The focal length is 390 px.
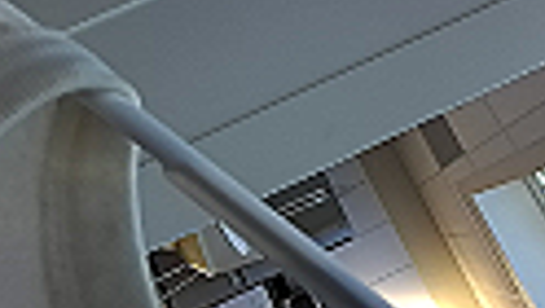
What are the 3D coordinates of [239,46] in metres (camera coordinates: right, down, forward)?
(-0.037, -0.125, 0.470)

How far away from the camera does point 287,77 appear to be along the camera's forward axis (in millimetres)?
470

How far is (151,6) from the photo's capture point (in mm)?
470

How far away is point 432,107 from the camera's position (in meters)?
0.468

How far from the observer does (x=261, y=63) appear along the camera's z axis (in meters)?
0.470

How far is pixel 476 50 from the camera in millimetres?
467

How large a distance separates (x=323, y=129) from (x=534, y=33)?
0.291 m

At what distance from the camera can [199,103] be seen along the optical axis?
467 mm

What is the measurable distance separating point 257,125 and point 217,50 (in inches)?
3.83

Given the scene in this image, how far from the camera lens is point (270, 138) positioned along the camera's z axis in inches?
18.36

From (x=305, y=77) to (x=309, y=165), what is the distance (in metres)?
0.104

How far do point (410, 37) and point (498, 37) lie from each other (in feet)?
0.361

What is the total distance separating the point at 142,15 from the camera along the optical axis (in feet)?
1.539

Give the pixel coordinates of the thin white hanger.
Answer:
(261, 231)

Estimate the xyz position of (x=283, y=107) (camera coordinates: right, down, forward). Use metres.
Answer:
(0.014, -0.054, 0.468)
